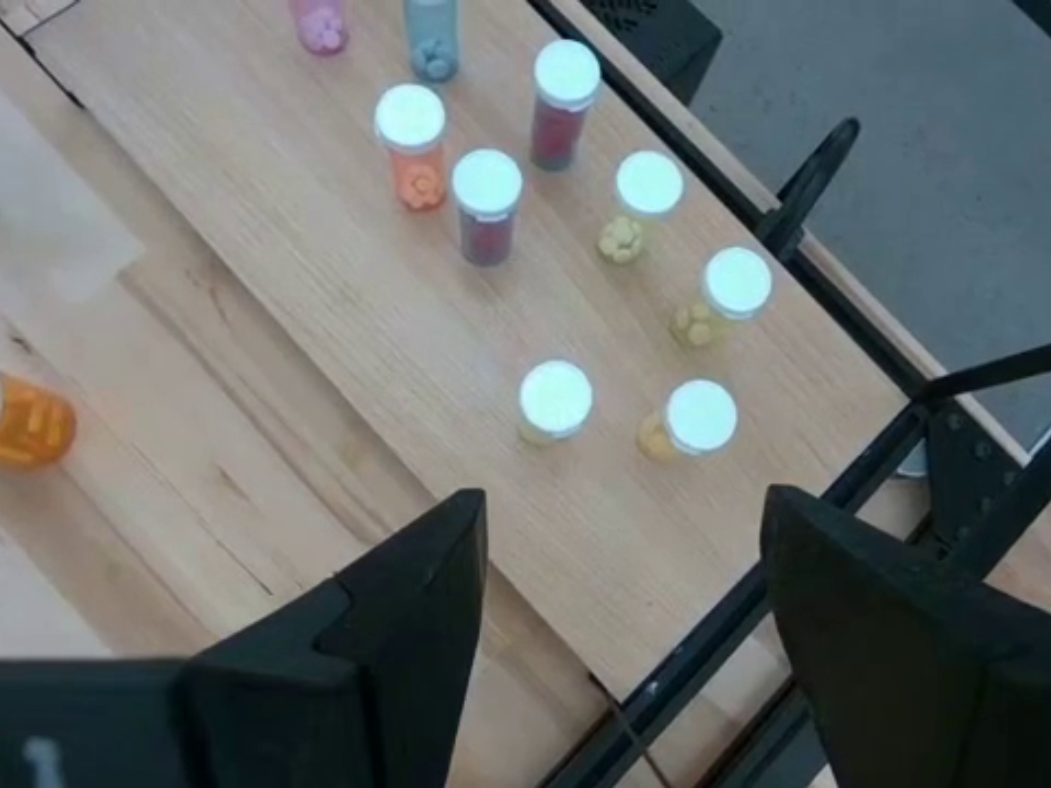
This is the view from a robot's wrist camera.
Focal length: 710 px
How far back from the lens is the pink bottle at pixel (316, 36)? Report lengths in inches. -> 12.9in.
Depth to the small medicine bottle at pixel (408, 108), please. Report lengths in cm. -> 27.2cm.
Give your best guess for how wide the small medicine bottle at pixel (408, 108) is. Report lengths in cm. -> 2.2cm.
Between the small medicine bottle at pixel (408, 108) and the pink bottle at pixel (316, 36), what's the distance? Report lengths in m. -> 0.097m.
